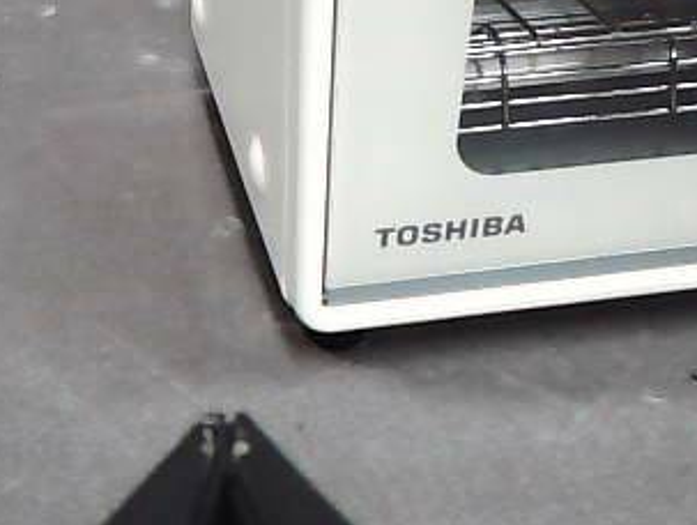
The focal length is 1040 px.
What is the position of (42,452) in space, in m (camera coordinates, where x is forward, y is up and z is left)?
(0.273, -0.051, 0.082)

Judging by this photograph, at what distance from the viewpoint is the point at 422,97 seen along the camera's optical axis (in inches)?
9.96

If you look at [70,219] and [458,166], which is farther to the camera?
[70,219]

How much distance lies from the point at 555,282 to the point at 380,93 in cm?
7.9

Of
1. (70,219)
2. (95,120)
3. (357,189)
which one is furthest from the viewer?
(95,120)

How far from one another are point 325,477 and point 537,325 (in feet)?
0.30

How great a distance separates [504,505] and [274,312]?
95 millimetres

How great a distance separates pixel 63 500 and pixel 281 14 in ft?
0.44

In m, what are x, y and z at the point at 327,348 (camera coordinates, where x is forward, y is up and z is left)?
(0.314, -0.026, 0.006)

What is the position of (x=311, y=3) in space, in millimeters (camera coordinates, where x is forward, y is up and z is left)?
(235, 58, 8)

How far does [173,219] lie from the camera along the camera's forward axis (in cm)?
36.6

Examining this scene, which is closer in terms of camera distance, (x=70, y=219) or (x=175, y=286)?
(x=175, y=286)

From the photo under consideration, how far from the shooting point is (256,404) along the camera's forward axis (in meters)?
0.29

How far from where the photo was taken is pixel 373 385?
0.30 metres

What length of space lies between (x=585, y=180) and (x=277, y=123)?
81 mm

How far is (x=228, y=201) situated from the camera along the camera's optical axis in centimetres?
37.8

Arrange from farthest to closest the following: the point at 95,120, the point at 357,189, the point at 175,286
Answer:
the point at 95,120 → the point at 175,286 → the point at 357,189

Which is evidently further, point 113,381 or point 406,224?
point 113,381

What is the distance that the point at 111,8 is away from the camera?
20.51 inches

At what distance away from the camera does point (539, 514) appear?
269 mm

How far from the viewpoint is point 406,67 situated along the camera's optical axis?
0.811 ft

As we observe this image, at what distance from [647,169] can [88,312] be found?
0.17 metres

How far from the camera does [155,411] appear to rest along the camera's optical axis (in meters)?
0.29
